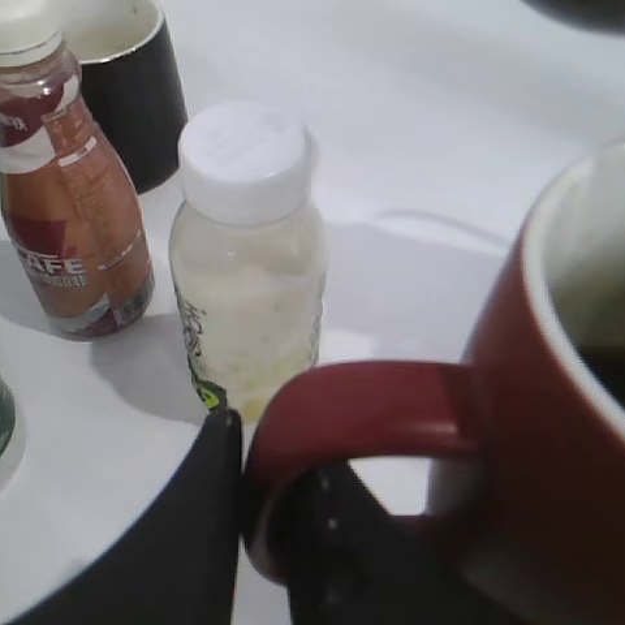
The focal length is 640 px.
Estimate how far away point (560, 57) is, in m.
0.45
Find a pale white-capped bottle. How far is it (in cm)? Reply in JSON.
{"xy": [246, 261], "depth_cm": 19.7}
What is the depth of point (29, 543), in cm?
24.9
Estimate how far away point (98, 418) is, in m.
0.28
